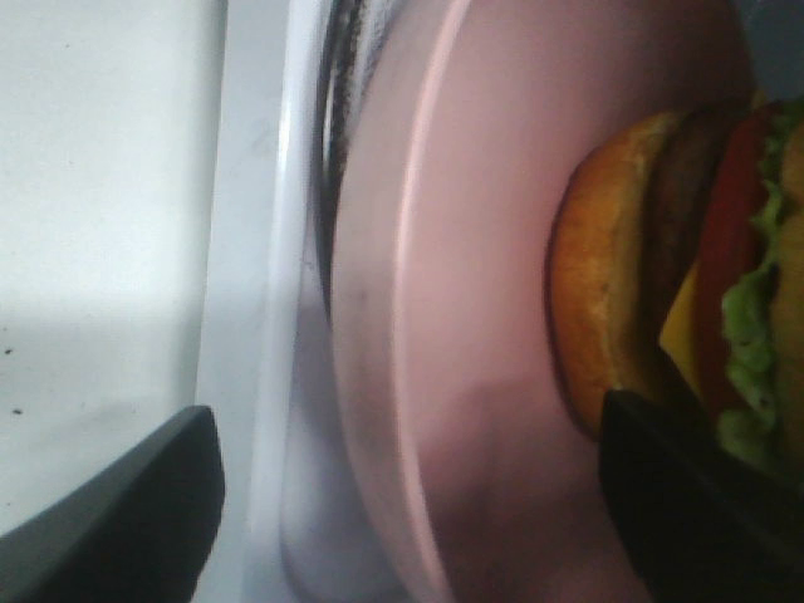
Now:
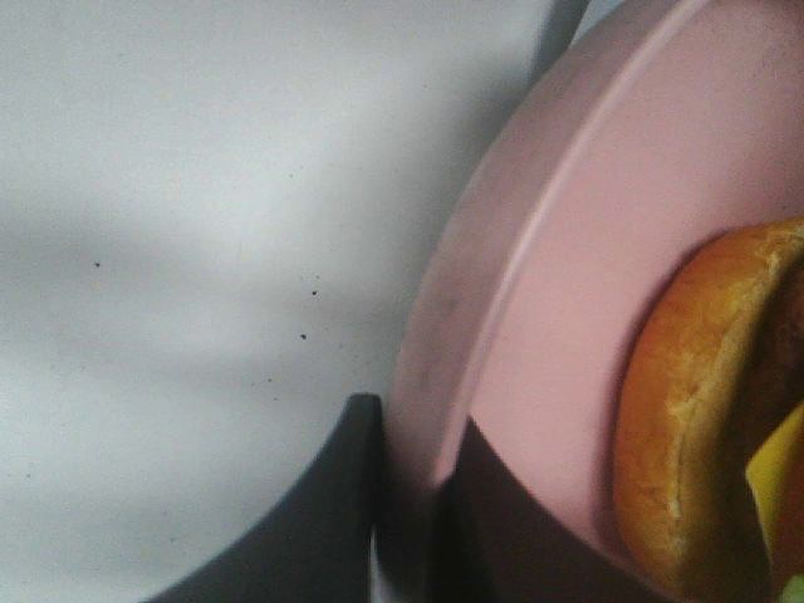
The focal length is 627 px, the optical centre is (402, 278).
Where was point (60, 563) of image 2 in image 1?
out of view
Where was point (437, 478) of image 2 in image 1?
moved
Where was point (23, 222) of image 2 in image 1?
out of view
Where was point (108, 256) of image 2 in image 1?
out of view
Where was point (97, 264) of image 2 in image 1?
out of view
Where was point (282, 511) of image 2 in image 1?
on the gripper
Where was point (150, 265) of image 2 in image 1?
out of view
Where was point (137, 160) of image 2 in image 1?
out of view
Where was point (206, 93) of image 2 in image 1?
out of view
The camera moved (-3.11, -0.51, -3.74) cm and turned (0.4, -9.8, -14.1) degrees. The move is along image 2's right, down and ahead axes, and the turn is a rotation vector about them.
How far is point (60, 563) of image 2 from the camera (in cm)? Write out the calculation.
In image 1: out of view, so can't triangulate
Depth by eye: about 16.5 cm
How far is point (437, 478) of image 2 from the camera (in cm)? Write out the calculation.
In image 1: it moved, so can't triangulate
Depth by eye: about 8.6 cm
